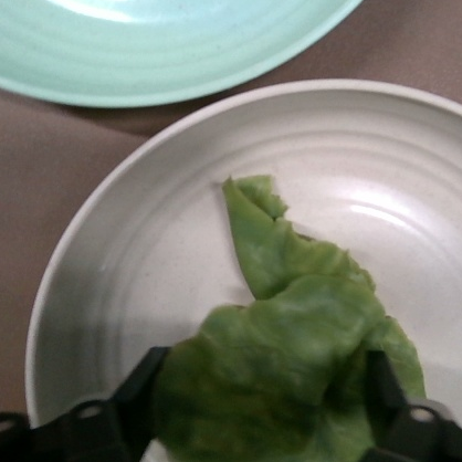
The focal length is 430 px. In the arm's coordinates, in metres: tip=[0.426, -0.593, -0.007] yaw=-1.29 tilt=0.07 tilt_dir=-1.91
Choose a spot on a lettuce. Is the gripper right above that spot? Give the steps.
Lettuce: at (292, 379)
Spot straight below the gripper: (268, 379)
Gap right in the picture ≈ 0.008 m
Gap up in the picture ≈ 0.014 m
Picture right, in the arm's axes = (cos(yaw), sin(yaw)) = (cos(-1.29), sin(-1.29)) = (0.277, -0.961)
Picture up, in the arm's axes = (-sin(yaw), cos(yaw)) = (0.961, 0.277)
Move = gap right × picture right + gap up × picture up = 0.008 × (0.277, -0.961) + 0.014 × (0.961, 0.277) = (0.016, -0.004) m
New position = tip + move = (0.426, -0.593) + (0.016, -0.004) = (0.442, -0.597) m
Length of the move = √(0.016² + (-0.004)²) = 0.016 m
Lined up (within 0.02 m)? 0.016 < 0.02, so yes
